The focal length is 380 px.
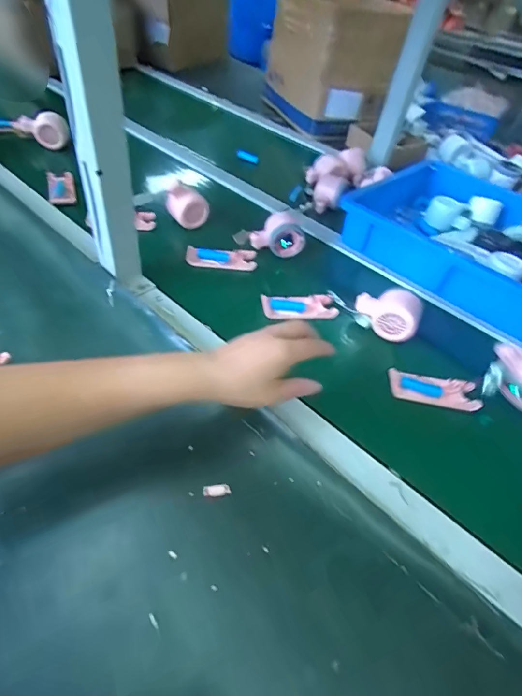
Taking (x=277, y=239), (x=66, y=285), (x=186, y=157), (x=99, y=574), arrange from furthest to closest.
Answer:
(x=186, y=157) > (x=277, y=239) > (x=66, y=285) > (x=99, y=574)

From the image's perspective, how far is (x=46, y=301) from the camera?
478 millimetres

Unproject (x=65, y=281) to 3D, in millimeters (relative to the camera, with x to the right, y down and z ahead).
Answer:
(-255, -87, 499)

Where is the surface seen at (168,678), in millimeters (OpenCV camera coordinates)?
(-64, 231, 267)

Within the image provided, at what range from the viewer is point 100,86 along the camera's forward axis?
49.0 cm

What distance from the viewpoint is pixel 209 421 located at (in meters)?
0.397

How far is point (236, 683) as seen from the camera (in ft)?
0.886

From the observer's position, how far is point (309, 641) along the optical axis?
0.955 ft

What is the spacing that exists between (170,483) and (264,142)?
1.053 meters

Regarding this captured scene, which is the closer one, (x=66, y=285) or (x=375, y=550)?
(x=375, y=550)

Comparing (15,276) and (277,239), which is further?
(277,239)

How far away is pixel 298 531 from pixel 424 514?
0.127m

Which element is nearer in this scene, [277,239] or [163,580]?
[163,580]

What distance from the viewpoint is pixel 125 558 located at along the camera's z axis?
31.3cm

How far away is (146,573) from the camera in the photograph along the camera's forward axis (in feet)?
1.006

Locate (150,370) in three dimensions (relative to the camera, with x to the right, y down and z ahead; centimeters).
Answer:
(-8.9, 1.8, 30.5)

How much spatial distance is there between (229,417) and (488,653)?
0.937ft

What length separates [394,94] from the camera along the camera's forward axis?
0.783 m

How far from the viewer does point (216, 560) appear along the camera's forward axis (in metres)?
0.318

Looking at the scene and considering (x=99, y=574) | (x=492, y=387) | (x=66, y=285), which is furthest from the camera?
(x=66, y=285)

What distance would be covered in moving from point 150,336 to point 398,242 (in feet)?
1.375

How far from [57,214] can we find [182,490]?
1.709 ft

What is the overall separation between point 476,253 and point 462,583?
511 millimetres
